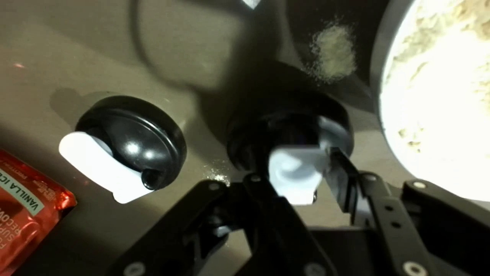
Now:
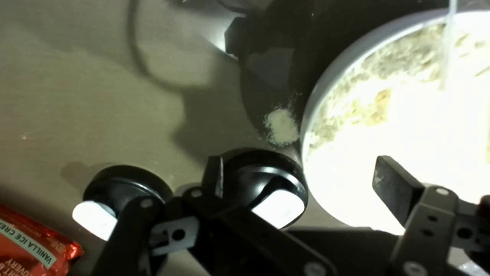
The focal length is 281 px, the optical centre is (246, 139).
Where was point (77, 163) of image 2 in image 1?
[69, 90]
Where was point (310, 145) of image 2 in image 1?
[394, 57]
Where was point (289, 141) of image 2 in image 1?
[340, 74]
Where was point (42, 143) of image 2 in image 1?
[25, 60]
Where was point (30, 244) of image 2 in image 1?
[12, 186]
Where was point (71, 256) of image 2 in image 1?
[62, 206]
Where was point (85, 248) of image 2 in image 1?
[78, 198]
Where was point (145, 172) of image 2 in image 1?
[150, 106]
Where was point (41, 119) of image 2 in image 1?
[22, 24]
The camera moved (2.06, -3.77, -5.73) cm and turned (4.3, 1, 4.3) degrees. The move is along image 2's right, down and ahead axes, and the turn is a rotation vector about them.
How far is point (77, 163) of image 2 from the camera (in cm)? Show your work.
In image 1: (69, 90)
Lens distortion: small
Corrected for the turn = (69, 90) rotated by (-4.3, -1, -4.3) degrees = (61, 125)
Parallax in y = 125 - 163 = -38 px
Pixels from centre = 125 - 139 = -14 px
Depth = (focal length · move down - pixels from centre · move ahead) / parallax = (281 · (-3.77) - (-14) · (-5.73)) / (-38) = (-1059.37 - 80.22) / (-38) = -1139.59 / (-38) = 30.0 cm
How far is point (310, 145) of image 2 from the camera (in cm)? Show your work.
In image 1: (394, 57)
Lens distortion: small
Corrected for the turn = (394, 57) rotated by (-4.3, -1, -4.3) degrees = (379, 70)
Parallax in y = 70 - 145 = -75 px
Pixels from centre = 70 - 139 = -69 px
Depth = (focal length · move down - pixels from centre · move ahead) / parallax = (281 · (-3.77) - (-69) · (-5.73)) / (-75) = (-1059.37 - 395.37) / (-75) = -1454.74 / (-75) = 19.4 cm
